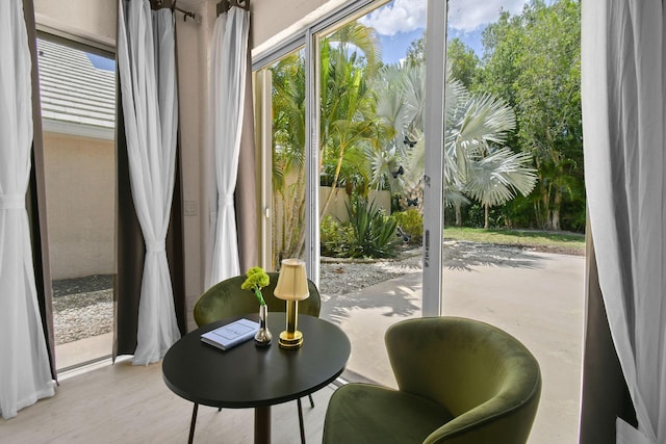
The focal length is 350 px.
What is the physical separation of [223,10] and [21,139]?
1643 mm

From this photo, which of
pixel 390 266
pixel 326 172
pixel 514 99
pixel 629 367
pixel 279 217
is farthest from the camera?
pixel 279 217

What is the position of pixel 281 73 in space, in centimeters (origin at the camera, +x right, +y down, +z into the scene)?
(-41, -119, 277)

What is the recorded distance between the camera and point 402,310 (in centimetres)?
203

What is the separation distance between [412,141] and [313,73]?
98 cm

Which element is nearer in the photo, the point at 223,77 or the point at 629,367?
the point at 629,367

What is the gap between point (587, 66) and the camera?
1.08 meters

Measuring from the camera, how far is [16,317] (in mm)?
1982

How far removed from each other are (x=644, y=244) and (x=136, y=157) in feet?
9.11

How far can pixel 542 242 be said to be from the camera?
4.86 ft

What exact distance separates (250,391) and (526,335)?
1.20 m

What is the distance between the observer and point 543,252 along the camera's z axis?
1.48 m

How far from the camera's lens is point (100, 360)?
8.50ft

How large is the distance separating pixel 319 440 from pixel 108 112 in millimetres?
2723

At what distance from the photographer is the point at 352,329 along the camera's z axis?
2.31m

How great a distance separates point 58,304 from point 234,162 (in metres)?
1.61

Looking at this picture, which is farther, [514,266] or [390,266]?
[390,266]

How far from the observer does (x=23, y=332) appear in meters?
2.03

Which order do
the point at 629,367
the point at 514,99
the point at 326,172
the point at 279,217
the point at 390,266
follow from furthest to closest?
the point at 279,217
the point at 326,172
the point at 390,266
the point at 514,99
the point at 629,367

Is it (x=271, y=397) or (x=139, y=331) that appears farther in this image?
(x=139, y=331)

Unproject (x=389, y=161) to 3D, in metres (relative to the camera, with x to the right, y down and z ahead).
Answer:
(0.33, -0.35, 2.01)

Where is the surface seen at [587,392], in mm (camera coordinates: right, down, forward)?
(808, 542, 1100)

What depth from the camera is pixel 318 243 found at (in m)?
2.50
